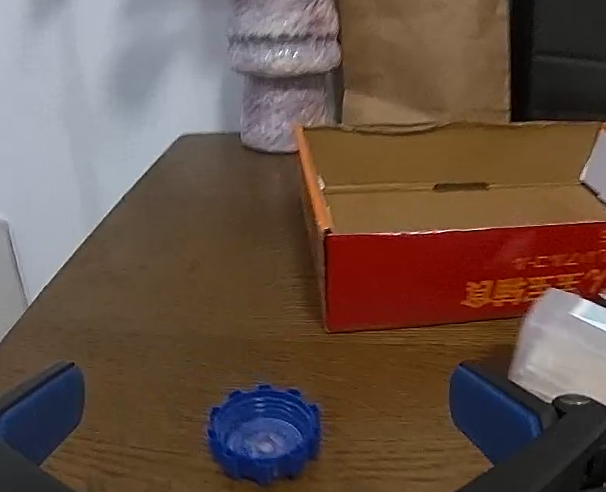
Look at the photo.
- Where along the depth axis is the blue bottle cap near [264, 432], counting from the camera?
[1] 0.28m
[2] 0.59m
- 1
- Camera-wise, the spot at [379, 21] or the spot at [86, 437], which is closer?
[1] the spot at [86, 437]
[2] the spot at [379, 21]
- 1
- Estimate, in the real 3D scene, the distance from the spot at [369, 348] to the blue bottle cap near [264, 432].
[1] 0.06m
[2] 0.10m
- 2
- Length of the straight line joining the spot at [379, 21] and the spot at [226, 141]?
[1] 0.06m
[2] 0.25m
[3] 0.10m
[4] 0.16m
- 2
